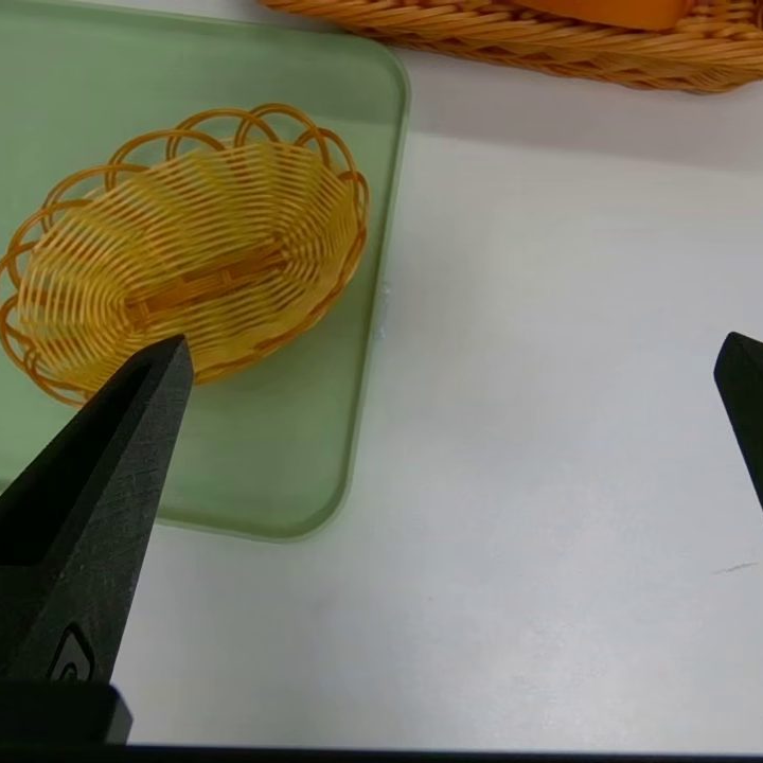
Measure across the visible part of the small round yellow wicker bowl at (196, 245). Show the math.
Real size ≈ 18.7 cm
Opposite edges: (8, 354), (353, 161)
Size in the image = √((353 − 8)² + (354 − 161)²) = 395 px
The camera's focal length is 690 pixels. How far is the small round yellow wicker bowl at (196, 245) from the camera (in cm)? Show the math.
Distance from the camera = focal length × real size ÷ size in the image = 690 × 18.7 ÷ 395 = 32.7 cm
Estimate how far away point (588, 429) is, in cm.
35.3
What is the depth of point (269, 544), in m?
0.35
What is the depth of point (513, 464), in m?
0.35
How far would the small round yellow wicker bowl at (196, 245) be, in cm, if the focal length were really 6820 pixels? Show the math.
Distance from the camera = focal length × real size ÷ size in the image = 6820 × 18.7 ÷ 395 = 322.9 cm
